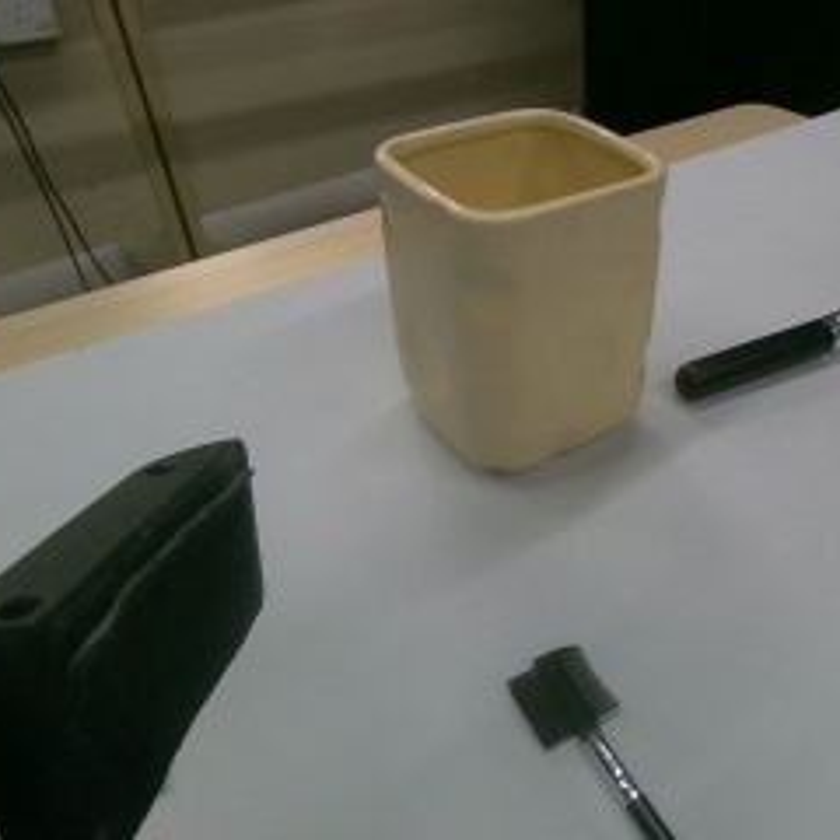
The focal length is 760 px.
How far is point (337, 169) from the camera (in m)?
1.570
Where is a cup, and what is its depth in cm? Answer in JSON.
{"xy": [526, 292], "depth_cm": 23.5}
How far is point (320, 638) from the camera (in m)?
0.237
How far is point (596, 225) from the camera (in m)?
0.236
